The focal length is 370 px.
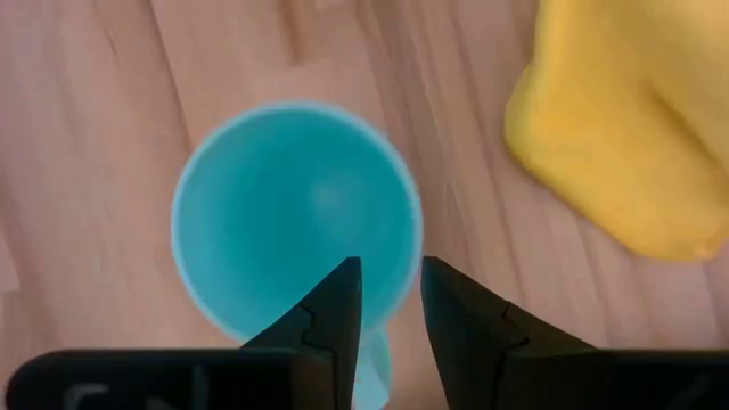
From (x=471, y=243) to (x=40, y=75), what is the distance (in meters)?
0.29

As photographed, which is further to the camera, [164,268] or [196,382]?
[164,268]

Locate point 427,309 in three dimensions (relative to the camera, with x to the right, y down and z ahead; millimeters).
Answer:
(17, 27, 99)

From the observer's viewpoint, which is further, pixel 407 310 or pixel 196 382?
pixel 407 310

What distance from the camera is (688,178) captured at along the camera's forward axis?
0.614ft

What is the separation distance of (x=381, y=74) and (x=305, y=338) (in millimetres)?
191

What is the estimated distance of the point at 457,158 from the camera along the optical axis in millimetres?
220

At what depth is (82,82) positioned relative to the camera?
0.23 m

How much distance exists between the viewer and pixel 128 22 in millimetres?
230

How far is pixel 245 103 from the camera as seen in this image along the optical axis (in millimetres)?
227

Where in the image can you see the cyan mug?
(294, 216)

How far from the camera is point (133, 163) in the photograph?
23.3cm

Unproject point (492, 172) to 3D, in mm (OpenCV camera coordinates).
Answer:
(76, -21, 218)

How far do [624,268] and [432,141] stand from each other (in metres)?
0.13

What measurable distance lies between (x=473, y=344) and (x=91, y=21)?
0.953ft

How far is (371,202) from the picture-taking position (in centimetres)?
20.2

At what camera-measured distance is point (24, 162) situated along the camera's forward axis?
0.784ft
